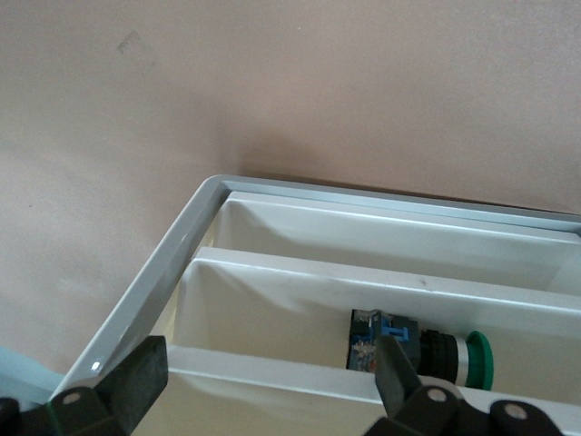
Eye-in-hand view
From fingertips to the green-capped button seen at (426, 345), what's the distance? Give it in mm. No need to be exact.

About 90 mm

